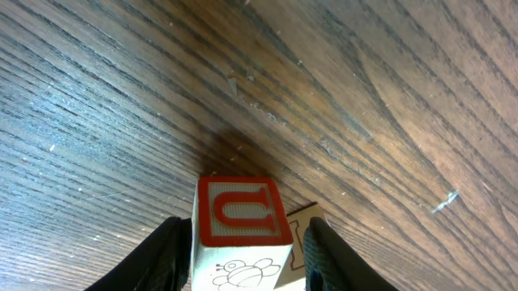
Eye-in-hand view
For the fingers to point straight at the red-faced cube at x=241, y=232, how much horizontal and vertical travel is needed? I'd say 2 mm to the right and 5 mm up.
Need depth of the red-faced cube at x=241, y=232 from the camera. Roughly 90 mm.
